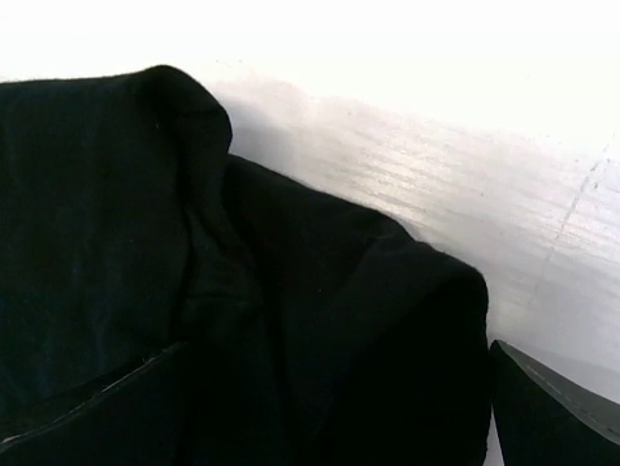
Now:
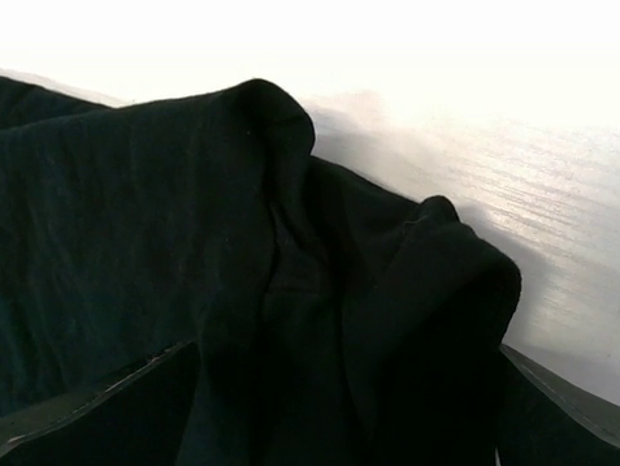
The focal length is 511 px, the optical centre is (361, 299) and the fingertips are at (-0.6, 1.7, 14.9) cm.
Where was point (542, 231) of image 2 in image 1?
[457, 228]
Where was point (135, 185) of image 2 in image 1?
[13, 177]
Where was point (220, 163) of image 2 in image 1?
[124, 157]
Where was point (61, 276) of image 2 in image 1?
out of view
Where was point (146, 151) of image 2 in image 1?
[27, 139]
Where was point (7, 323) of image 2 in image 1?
out of view
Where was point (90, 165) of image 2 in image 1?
out of view
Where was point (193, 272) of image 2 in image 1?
[90, 276]
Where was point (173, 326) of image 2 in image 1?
[67, 335]
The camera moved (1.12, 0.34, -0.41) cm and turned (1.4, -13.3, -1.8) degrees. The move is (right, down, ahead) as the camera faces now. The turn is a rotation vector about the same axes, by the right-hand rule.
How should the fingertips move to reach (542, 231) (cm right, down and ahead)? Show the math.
Match in image 1: (457, 228)
Lens distortion: small
Without the rotation = (457, 228) rotated by (-1.4, 13.3, 1.8) degrees = (590, 241)
Disparity in x = 590 − 542 = 48 px
Pixels from centre = 590 − 361 = 229 px
Depth = (focal length × move right − pixels from centre × move ahead) / disparity = (511 × 1.12 − 229 × (-0.41)) / 48 = (572.32 − (-93.89)) / 48 = 666.21 / 48 = 13.9 cm
Right of the camera = (x − centre x) × depth / focal length = (542 − 361) × 13.9 / 511 = 4.9 cm
Down from the camera = (y − centre y) × depth / focal length = (231 − 299) × 13.9 / 511 = -1.8 cm
From the fingertips = (right, down, depth) − fingertips = (4.9, -1.8, 13.9) − (-0.6, 1.7, 14.9) = (5.5, -3.5, -1.0) cm
Between the fingers? no
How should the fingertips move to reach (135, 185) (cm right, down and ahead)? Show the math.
Match in image 1: (13, 177)
Lens distortion: small
Without the rotation = (13, 177) rotated by (-1.4, 13.3, 1.8) degrees = (170, 195)
Disparity in x = 170 − 135 = 35 px
Pixels from centre = 170 − 361 = -191 px
Depth = (focal length × move right − pixels from centre × move ahead) / disparity = (511 × 1.12 − (-191) × (-0.41)) / 35 = (572.32 − 78.31) / 35 = 494.01 / 35 = 14.1 cm
Right of the camera = (x − centre x) × depth / focal length = (135 − 361) × 14.1 / 511 = -6.2 cm
Down from the camera = (y − centre y) × depth / focal length = (185 − 299) × 14.1 / 511 = -3.1 cm
From the fingertips = (right, down, depth) − fingertips = (-6.2, -3.1, 14.1) − (-0.6, 1.7, 14.9) = (-5.6, -4.8, -0.8) cm
Between the fingers? no
